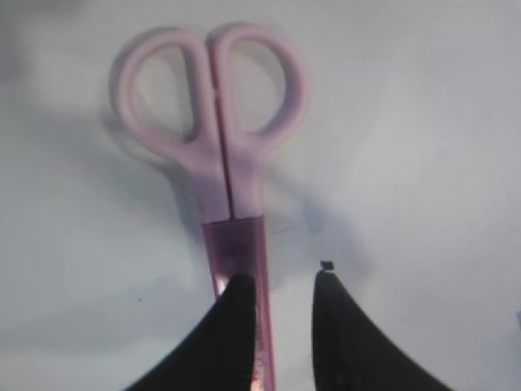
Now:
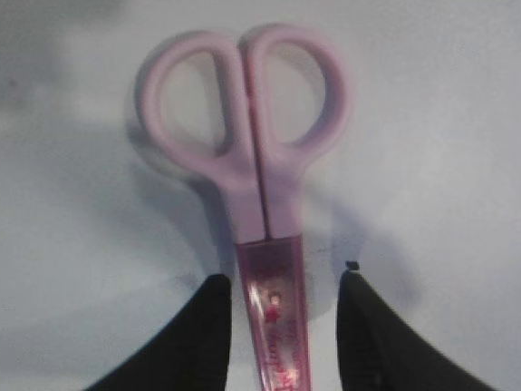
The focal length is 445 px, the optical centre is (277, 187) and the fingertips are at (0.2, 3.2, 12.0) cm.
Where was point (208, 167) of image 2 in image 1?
[178, 152]
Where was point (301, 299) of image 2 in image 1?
[263, 274]
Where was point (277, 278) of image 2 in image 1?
[241, 255]
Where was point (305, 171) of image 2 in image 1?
[267, 157]
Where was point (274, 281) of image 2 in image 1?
[239, 258]
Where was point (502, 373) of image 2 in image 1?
[444, 345]
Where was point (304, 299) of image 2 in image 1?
[266, 274]
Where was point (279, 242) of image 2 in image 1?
[242, 222]
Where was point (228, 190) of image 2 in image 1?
[196, 174]
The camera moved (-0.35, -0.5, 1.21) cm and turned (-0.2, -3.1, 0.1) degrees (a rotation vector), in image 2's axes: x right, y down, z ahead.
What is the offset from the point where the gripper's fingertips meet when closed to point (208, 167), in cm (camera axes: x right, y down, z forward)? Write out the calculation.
Match in image 1: (178, 152)
Lens distortion: small
With the camera's turn undone = (178, 152) rotated by (0.2, 3.1, -0.1) degrees = (203, 151)
Shift in y = 151 - 167 = -16 px
Pixels from centre = 151 - 187 = -36 px
Depth = (focal length * move down - pixels from centre * move ahead) / shift = (445 * (-0.5) - (-36) * 1.21) / (-16) = (-222.5 - (-43.56)) / (-16) = -178.94 / (-16) = 11.2 cm
Right of the camera = (x - centre x) * depth / focal length = (208 - 277) * 11.2 / 445 = -1.7 cm
Down from the camera = (y - centre y) * depth / focal length = (167 - 187) * 11.2 / 445 = -0.5 cm
Offset = (right, down, depth) - fingertips = (-1.7, -0.5, 11.2) - (0.2, 3.2, 12.0) = (-1.9, -3.7, -0.8) cm
Between the fingers? no
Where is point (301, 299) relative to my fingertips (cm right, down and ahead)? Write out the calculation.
Match in image 1: (263, 274)
Lens distortion: small
With the camera's turn undone = (263, 274) rotated by (0.2, 3.1, -0.1) degrees = (287, 272)
Shift in y = 272 - 299 = -27 px
Pixels from centre = 272 - 187 = 85 px
Depth = (focal length * move down - pixels from centre * move ahead) / shift = (445 * (-0.5) - 85 * 1.21) / (-27) = (-222.5 - 102.85) / (-27) = -325.35 / (-27) = 12.1 cm
Right of the camera = (x - centre x) * depth / focal length = (301 - 277) * 12.1 / 445 = 0.7 cm
Down from the camera = (y - centre y) * depth / focal length = (299 - 187) * 12.1 / 445 = 3.0 cm
Offset = (right, down, depth) - fingertips = (0.7, 3.0, 12.1) - (0.2, 3.2, 12.0) = (0.5, -0.2, 0.1) cm
Between the fingers? yes
